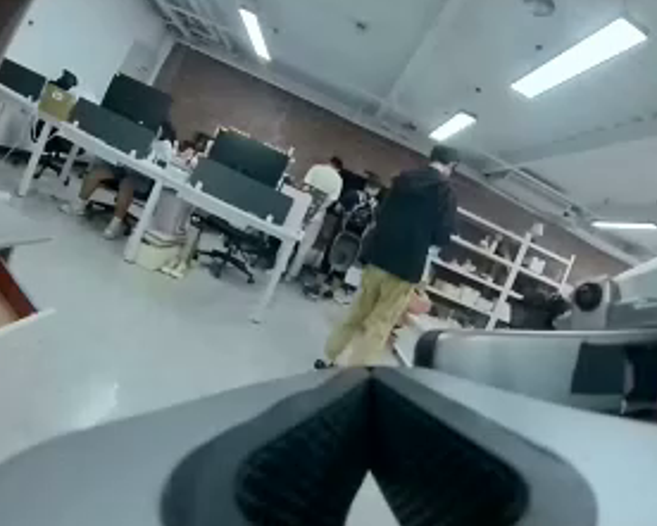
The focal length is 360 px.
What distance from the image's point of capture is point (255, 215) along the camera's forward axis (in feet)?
8.626

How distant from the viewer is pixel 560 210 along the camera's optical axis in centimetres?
410.0

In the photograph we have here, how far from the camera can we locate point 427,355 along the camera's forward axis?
0.407ft

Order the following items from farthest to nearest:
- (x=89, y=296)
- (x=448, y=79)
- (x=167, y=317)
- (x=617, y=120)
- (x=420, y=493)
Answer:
(x=448, y=79)
(x=617, y=120)
(x=167, y=317)
(x=89, y=296)
(x=420, y=493)

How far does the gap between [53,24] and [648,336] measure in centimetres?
479.1

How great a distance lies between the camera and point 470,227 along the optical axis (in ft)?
13.842

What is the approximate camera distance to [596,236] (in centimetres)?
411.4

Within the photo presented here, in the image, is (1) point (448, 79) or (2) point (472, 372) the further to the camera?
(1) point (448, 79)

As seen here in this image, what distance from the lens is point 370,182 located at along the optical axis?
447.4 centimetres

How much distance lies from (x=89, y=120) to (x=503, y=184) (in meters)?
4.493

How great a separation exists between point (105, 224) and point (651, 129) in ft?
16.397

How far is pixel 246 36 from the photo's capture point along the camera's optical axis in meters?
3.875

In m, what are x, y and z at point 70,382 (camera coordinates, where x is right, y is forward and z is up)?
(-1.013, 1.282, -0.498)

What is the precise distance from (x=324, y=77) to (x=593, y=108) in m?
3.192

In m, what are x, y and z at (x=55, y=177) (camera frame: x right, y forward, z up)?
(-3.091, 3.506, 0.840)

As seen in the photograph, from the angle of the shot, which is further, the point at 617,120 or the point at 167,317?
the point at 617,120

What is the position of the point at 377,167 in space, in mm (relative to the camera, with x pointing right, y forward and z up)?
(635, 4548, 1244)

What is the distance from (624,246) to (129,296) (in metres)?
5.764

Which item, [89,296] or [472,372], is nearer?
[472,372]

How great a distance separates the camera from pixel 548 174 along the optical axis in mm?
4188

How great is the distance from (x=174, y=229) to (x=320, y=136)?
7.859ft

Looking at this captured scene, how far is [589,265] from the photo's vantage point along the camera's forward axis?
418.3cm

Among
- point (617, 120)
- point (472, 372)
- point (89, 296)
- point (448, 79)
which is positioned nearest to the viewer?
point (472, 372)
